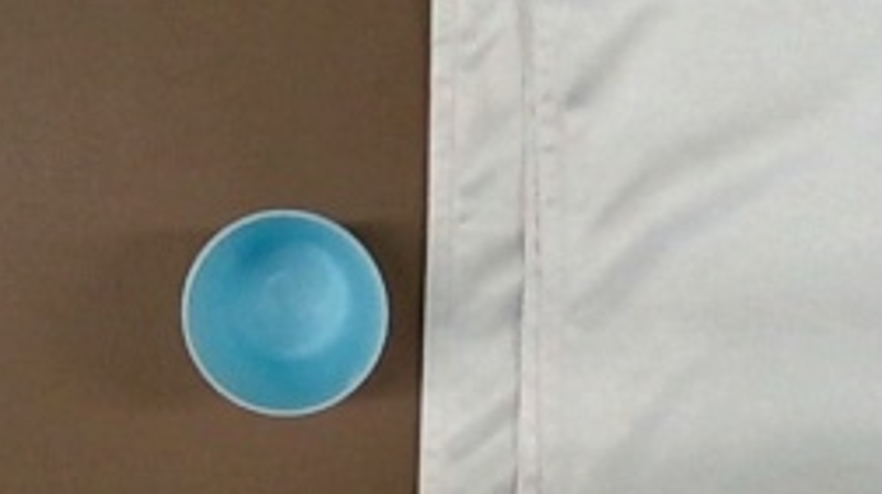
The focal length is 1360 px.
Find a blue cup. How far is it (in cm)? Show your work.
Location: (285, 306)
Opposite edges: (285, 211), (285, 415)
Size in pixels = 415 - 211 = 204 px
Actual size ≈ 8.6 cm
Distance = focal length · actual size / size in pixels = 1360 · 8.6 / 204 = 57.3 cm
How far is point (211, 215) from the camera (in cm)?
58.9
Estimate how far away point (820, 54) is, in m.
0.581
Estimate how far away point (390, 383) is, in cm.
59.1
